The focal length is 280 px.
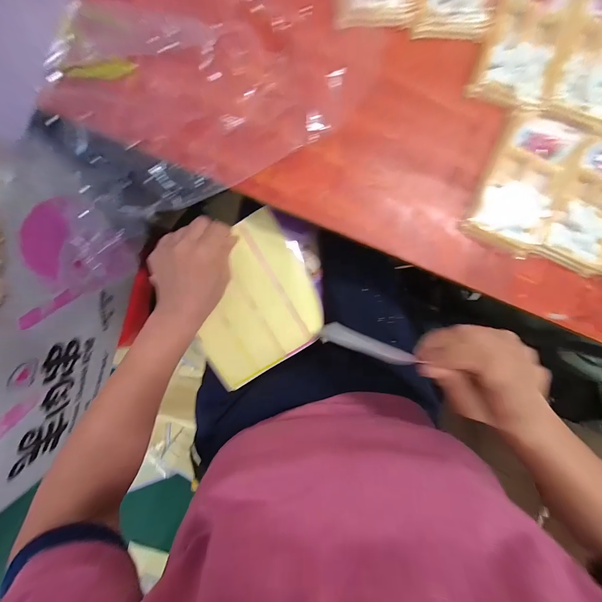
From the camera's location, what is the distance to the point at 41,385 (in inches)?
15.45

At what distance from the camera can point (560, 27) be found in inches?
11.12

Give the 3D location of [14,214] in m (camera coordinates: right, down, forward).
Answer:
(-0.308, -0.093, 0.296)

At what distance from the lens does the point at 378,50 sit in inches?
11.46

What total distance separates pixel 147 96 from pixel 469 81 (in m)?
0.33

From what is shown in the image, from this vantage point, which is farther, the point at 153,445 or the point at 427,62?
the point at 153,445

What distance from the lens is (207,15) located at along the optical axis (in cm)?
26.5

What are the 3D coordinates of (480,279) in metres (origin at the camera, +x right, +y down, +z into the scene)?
(0.200, -0.023, 0.307)

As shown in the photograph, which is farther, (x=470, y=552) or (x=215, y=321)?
(x=215, y=321)

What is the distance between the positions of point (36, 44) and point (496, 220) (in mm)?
577

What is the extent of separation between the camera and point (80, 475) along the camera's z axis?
9.22 inches

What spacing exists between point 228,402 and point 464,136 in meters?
0.41

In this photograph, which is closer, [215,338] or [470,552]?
[470,552]

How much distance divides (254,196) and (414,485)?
294 millimetres

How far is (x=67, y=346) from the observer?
1.396ft

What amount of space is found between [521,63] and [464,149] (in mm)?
97

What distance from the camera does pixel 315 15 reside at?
0.27m

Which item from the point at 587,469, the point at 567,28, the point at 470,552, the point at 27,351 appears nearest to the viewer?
the point at 470,552

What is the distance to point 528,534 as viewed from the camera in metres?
0.19

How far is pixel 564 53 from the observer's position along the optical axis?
28.5cm

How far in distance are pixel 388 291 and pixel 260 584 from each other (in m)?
0.32

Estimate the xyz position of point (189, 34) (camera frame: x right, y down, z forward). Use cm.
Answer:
(-10.9, -25.9, 26.8)

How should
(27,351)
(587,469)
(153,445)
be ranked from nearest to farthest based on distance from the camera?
(587,469) < (27,351) < (153,445)
